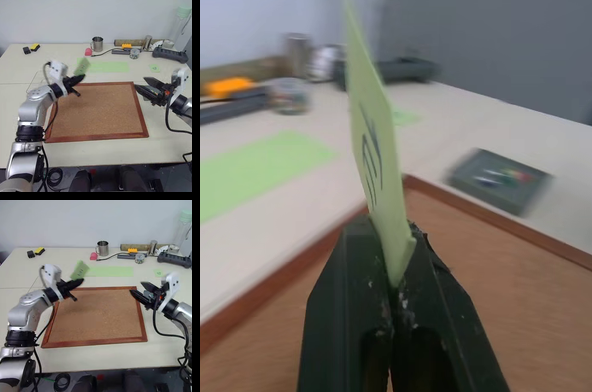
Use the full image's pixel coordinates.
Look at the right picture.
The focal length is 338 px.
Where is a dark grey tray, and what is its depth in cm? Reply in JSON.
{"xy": [496, 178], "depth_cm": 36.9}
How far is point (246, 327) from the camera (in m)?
0.20
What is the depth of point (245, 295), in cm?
22.3
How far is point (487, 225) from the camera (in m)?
0.30
